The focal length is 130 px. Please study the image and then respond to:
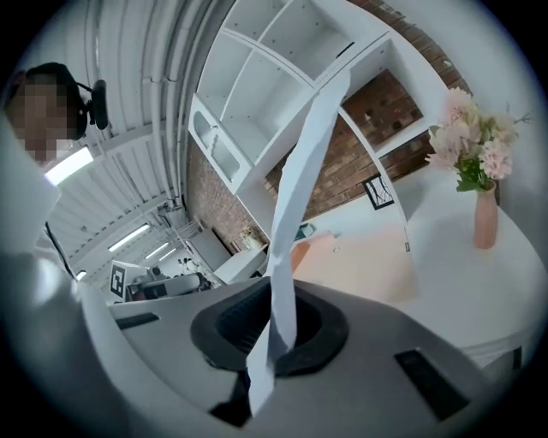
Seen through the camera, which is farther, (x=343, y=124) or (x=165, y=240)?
(x=165, y=240)

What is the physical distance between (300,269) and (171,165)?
90.50 inches

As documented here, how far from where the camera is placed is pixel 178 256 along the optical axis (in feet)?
12.744

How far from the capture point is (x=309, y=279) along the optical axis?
45.8cm

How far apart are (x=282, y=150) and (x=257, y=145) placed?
0.156 metres

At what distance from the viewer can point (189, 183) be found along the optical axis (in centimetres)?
225.9

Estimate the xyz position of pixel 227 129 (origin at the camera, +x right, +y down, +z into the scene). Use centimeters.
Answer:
(-25.0, -45.3, 57.6)

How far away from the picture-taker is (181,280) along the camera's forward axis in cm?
15.6

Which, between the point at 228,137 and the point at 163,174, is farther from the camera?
the point at 163,174

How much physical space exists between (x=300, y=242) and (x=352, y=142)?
1.924 ft

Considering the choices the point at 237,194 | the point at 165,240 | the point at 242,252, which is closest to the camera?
the point at 237,194

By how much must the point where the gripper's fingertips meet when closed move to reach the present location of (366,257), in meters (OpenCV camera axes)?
(0.299, 0.077, 0.249)

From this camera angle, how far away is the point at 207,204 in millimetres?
2137

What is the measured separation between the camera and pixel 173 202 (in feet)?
8.614

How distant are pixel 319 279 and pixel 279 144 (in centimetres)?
56.6

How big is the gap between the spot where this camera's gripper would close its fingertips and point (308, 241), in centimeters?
60.5

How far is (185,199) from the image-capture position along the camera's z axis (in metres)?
3.064

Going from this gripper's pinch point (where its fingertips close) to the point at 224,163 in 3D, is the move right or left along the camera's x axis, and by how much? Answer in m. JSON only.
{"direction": "left", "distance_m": 0.302}

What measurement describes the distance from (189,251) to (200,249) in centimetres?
62.1

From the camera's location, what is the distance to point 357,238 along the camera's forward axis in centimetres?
47.4

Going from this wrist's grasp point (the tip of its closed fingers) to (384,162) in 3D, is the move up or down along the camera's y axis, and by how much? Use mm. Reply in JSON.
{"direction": "up", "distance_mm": 316}

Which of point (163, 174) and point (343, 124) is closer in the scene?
point (343, 124)

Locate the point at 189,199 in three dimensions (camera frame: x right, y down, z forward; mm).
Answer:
(-2071, -409, 2782)

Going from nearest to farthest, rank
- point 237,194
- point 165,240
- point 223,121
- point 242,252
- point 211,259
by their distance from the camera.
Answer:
point 223,121 → point 237,194 → point 242,252 → point 211,259 → point 165,240

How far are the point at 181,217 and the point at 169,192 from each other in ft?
6.005

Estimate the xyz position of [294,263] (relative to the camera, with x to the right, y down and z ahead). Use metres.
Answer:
(0.090, 0.225, 0.605)

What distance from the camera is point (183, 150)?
1644 mm
